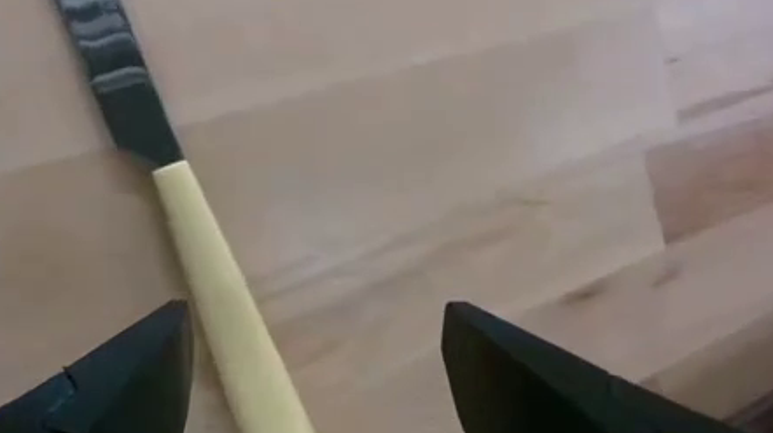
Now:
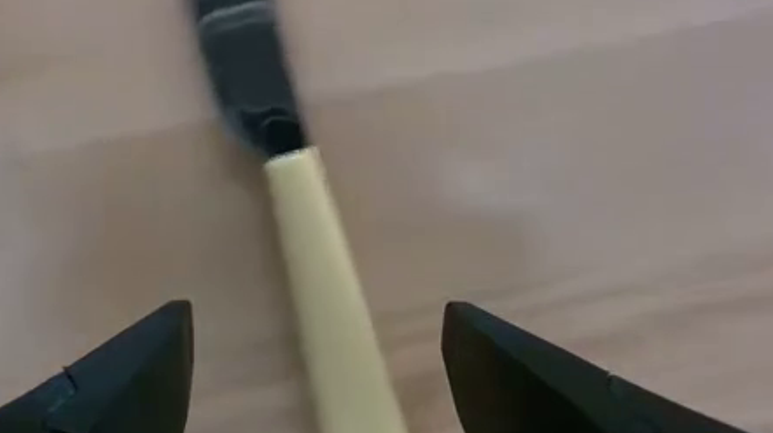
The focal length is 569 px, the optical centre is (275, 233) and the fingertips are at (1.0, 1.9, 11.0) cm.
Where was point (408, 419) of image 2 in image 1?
[288, 369]
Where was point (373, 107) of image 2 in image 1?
[224, 127]
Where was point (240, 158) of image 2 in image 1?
[130, 170]
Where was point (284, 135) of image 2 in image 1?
[163, 151]
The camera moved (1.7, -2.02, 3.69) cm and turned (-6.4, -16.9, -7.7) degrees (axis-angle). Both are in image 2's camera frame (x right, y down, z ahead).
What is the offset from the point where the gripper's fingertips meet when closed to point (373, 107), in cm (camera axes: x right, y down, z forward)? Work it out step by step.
Match in image 1: (224, 127)
Lens distortion: small
Corrected for the turn = (224, 127) rotated by (6.4, 16.9, 7.7) degrees = (414, 62)
Disparity in y = 62 - 107 = -45 px
Pixels from centre = 62 - 233 = -171 px
Depth = (focal length · move down - pixels from centre · move ahead) / disparity = (569 · (-2.02) - (-171) · 3.69) / (-45) = (-1149.38 - (-630.99)) / (-45) = -518.39 / (-45) = 11.5 cm
Right of the camera = (x - centre x) · depth / focal length = (373 - 275) · 11.5 / 569 = 2.0 cm
Down from the camera = (y - centre y) · depth / focal length = (107 - 233) · 11.5 / 569 = -2.5 cm
Offset = (right, down, depth) - fingertips = (2.0, -2.5, 11.5) - (1.0, 1.9, 11.0) = (1.0, -4.4, 0.5) cm
Between the fingers? no
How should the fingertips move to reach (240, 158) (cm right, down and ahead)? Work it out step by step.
Match in image 1: (130, 170)
Lens distortion: small
Corrected for the turn = (130, 170) rotated by (6.4, 16.9, 7.7) degrees = (313, 99)
Disparity in x = 313 - 240 = 73 px
Pixels from centre = 313 - 275 = 38 px
Depth = (focal length · move right - pixels from centre · move ahead) / disparity = (569 · 1.7 - 38 · 3.69) / 73 = (967.3 - 140.22) / 73 = 827.08 / 73 = 11.3 cm
Right of the camera = (x - centre x) · depth / focal length = (240 - 275) · 11.3 / 569 = -0.7 cm
Down from the camera = (y - centre y) · depth / focal length = (158 - 233) · 11.3 / 569 = -1.5 cm
Offset = (right, down, depth) - fingertips = (-0.7, -1.5, 11.3) - (1.0, 1.9, 11.0) = (-1.7, -3.4, 0.3) cm
Between the fingers? no
